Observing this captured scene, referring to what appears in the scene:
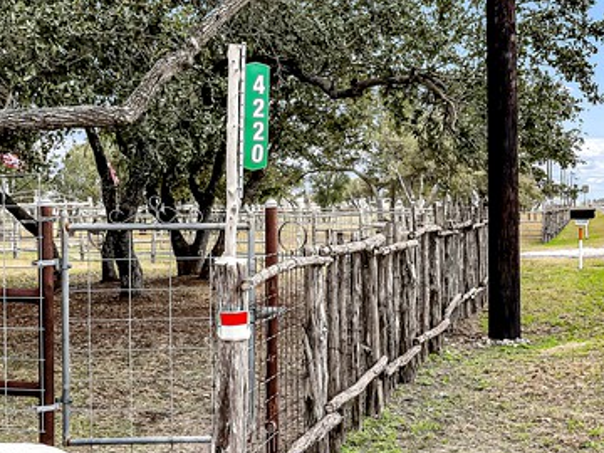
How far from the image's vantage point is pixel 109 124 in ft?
30.7

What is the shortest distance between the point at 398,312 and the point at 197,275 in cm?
1412

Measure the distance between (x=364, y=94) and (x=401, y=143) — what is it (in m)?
30.0

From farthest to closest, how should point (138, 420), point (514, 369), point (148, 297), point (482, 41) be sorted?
1. point (148, 297)
2. point (482, 41)
3. point (514, 369)
4. point (138, 420)

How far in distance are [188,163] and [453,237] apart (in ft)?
23.8

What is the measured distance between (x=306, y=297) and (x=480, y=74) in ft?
31.6

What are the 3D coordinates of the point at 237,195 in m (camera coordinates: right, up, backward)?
(-0.33, 0.16, -4.51)

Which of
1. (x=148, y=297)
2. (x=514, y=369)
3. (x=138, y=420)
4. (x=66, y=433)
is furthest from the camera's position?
(x=148, y=297)

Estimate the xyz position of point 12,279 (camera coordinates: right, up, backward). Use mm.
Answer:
(-5973, -1090, -17878)

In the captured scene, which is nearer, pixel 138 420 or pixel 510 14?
pixel 138 420

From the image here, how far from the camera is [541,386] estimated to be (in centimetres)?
840

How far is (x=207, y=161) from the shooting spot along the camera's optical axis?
729 inches

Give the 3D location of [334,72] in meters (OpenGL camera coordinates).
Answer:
(0.52, 2.49, -14.46)

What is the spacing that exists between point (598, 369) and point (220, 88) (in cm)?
761

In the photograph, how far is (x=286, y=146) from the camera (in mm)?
20183

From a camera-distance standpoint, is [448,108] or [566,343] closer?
[566,343]

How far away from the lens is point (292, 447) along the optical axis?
5160mm

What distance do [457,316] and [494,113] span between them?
2936mm

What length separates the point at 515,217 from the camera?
10.9 m

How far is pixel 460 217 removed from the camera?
12642mm

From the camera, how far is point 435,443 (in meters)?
6.48

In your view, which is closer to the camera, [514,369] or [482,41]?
[514,369]

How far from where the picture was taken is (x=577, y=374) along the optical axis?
8.87 metres
